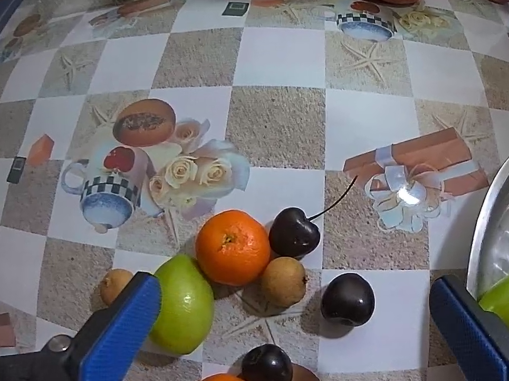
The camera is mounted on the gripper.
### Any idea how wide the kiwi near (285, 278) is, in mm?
about 24 mm

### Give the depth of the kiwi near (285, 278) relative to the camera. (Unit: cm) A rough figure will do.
about 16 cm

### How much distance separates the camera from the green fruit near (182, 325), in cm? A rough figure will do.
about 14 cm

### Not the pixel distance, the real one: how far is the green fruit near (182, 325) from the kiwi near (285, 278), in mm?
about 58 mm

